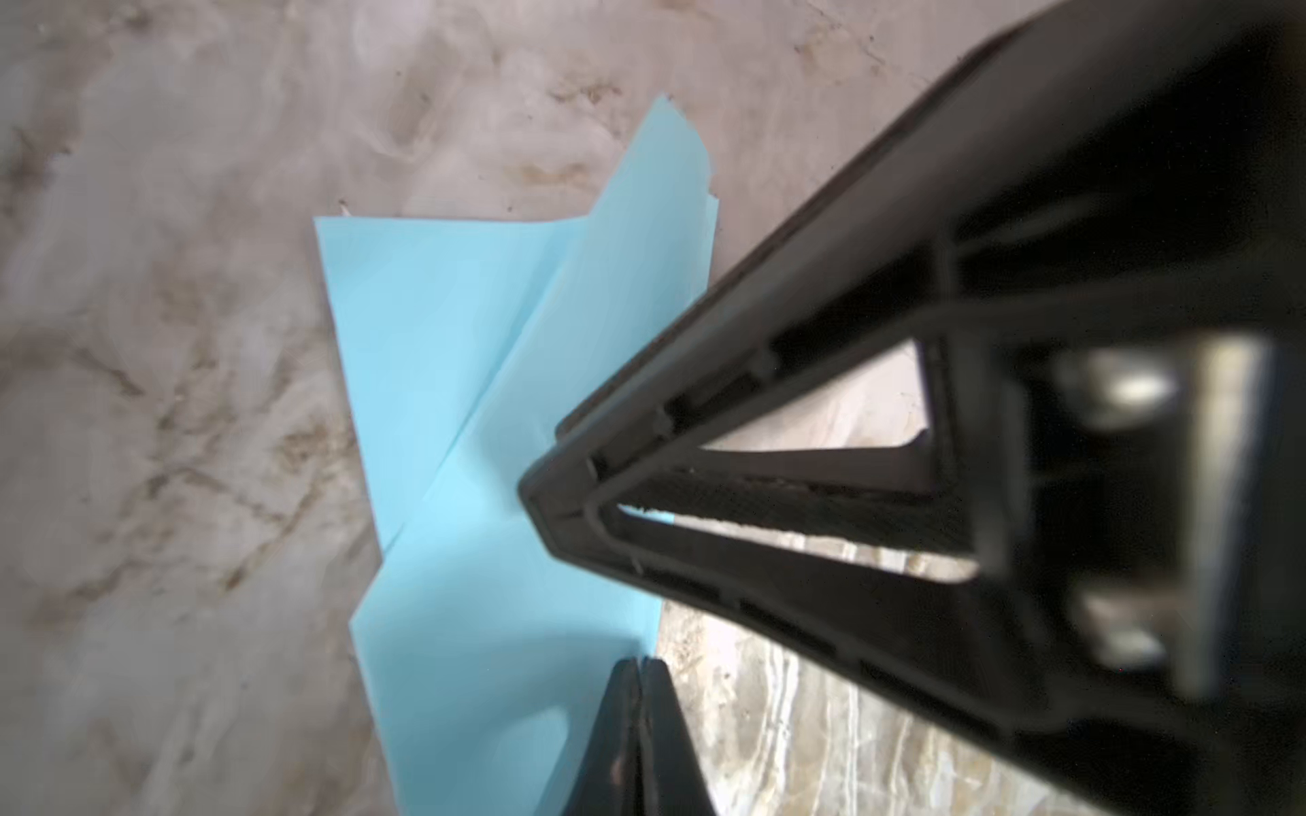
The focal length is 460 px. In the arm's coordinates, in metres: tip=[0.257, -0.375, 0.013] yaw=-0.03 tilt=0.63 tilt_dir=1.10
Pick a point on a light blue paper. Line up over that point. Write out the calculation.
Light blue paper: pixel (492, 636)
Going straight down, the gripper lands at: (633, 685)
Error right in the image ≈ -0.028 m
Error up in the image ≈ 0.012 m
Image right, in the arm's axes = (cos(yaw), sin(yaw)) = (cos(-0.03), sin(-0.03)) = (1.000, -0.030)
Image up, in the arm's axes = (-sin(yaw), cos(yaw)) = (0.030, 1.000)
Move = error right · image right + error up · image up = -0.028 · (1.000, -0.030) + 0.012 · (0.030, 1.000) = (-0.028, 0.013) m
New position = tip + move = (0.257, -0.375) + (-0.028, 0.013) = (0.229, -0.362) m
Distance to move = √((-0.028)² + 0.013²) = 0.031 m
Lined up already (within 0.02 m)? 0.031 ≥ 0.02, so no
